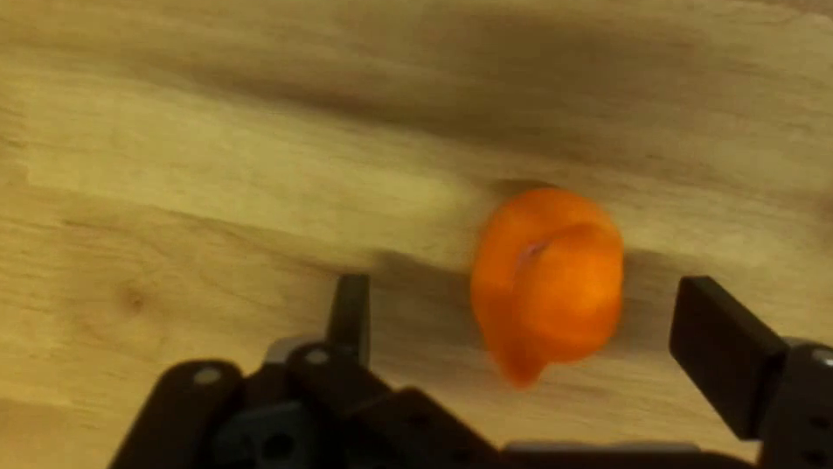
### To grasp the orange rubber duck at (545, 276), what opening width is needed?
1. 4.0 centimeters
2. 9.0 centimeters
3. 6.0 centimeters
1.

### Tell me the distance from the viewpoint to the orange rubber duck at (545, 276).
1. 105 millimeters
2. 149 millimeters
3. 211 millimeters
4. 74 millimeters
2.

